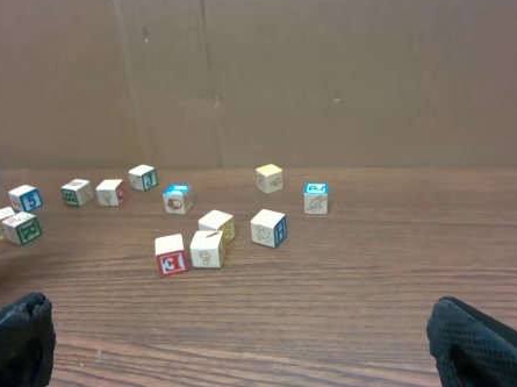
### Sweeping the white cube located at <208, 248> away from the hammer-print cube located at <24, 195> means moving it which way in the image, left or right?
right

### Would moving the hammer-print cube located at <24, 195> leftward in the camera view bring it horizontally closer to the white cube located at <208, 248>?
no

